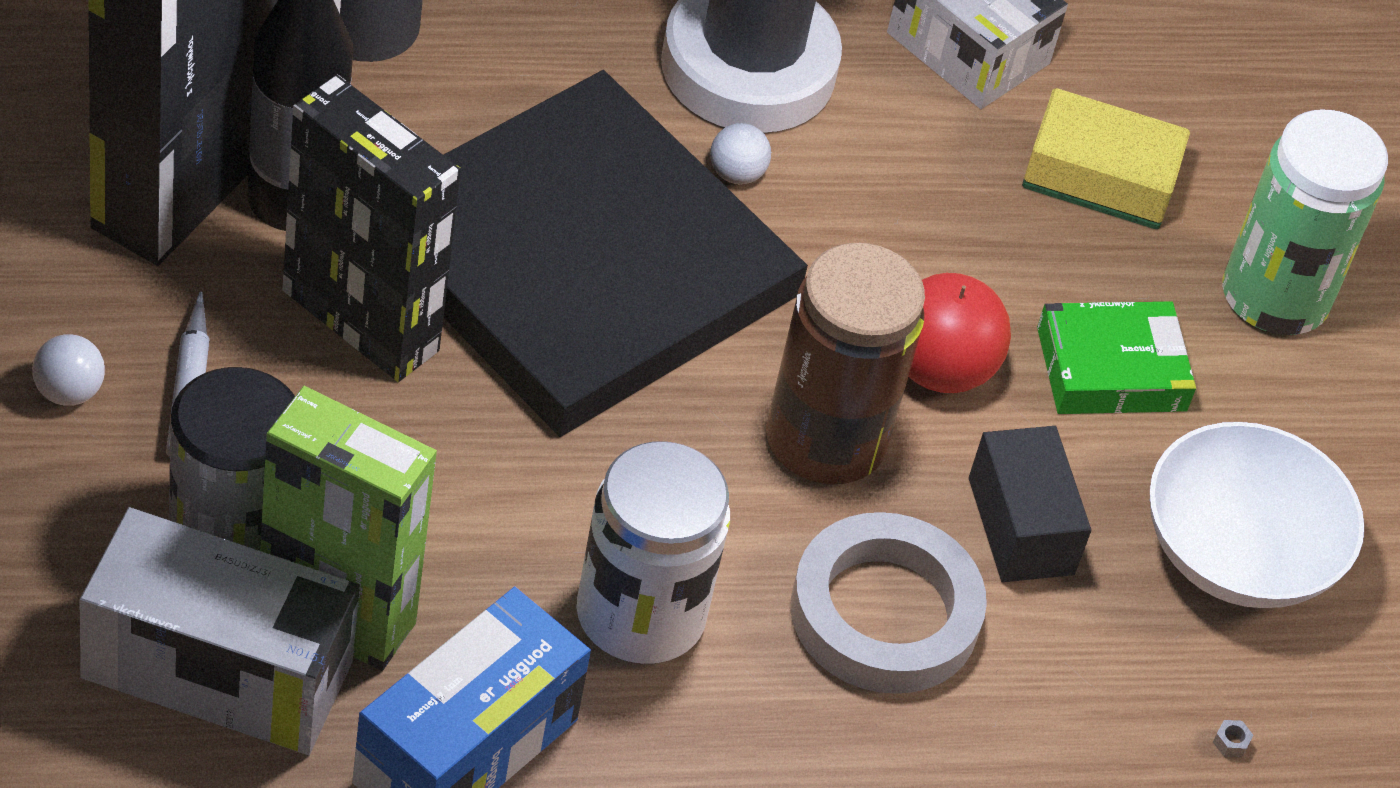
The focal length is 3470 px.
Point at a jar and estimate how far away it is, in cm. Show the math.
Position in the image: (653, 552)
Endpoints: (588, 537), (718, 567)
Span in pixels = sqrt((718 - 588)^2 + (567 - 537)^2) = 133 px
Real span ≈ 7.6 cm
Distance from the camera = focal length * real span / span in pixels = 3470 * 7.6 / 133 = 198.3 cm
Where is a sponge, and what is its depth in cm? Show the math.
Position in the image: (1106, 158)
Endpoints: (1037, 137), (1175, 180)
Span in pixels = sqrt((1175 - 1037)^2 + (180 - 137)^2) = 145 px
Real span ≈ 9.4 cm
Distance from the camera = focal length * real span / span in pixels = 3470 * 9.4 / 145 = 225.0 cm
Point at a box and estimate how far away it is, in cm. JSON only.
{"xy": [369, 227], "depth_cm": 205.4}
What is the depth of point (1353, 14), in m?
2.45
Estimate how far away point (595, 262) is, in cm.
217.6
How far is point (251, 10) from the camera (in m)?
2.10
